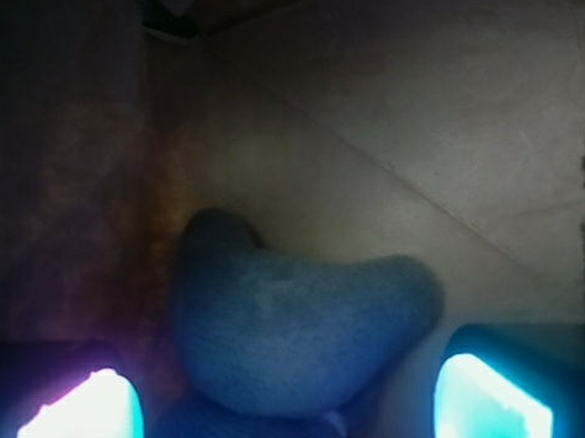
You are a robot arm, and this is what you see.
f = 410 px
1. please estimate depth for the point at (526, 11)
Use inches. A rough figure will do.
3 inches
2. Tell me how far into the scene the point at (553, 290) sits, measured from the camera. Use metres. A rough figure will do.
0.08 metres
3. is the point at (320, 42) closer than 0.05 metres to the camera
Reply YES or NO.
NO
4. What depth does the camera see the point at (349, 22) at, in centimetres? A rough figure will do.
10 centimetres
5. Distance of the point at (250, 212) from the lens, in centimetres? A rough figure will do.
11 centimetres
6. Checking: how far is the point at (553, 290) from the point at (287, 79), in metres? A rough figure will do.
0.08 metres
